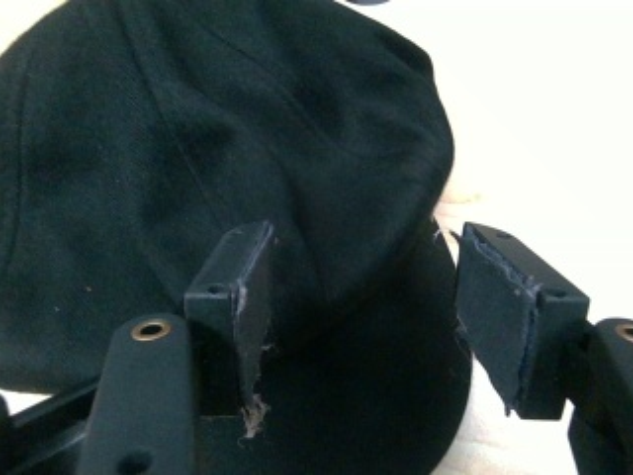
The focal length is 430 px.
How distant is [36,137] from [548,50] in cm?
32.6

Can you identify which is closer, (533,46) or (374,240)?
(374,240)

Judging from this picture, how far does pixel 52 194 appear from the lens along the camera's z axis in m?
0.15

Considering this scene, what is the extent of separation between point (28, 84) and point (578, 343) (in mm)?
179

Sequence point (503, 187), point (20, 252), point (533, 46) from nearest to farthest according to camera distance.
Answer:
point (20, 252)
point (503, 187)
point (533, 46)

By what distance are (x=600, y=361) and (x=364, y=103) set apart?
13.6cm

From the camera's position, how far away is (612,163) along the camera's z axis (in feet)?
0.82

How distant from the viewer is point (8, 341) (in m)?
0.13

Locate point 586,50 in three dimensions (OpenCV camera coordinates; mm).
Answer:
(195, -135, 306)

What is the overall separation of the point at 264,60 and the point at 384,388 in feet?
0.45

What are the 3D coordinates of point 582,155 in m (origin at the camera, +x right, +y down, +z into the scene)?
(0.159, -0.049, 0.253)

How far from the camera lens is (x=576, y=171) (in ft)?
0.81

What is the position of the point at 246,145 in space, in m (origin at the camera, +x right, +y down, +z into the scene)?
(-0.024, -0.031, 0.147)

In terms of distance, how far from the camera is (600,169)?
0.812 ft

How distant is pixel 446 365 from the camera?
0.18m

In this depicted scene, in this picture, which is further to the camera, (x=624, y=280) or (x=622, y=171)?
(x=622, y=171)

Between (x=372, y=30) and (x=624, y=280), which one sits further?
(x=624, y=280)

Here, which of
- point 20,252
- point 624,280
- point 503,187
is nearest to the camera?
point 20,252

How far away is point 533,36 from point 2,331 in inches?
14.44

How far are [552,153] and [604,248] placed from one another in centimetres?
6.7

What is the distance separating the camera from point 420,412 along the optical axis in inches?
6.59

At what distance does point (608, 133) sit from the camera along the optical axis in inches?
10.32

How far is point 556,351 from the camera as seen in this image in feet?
0.24
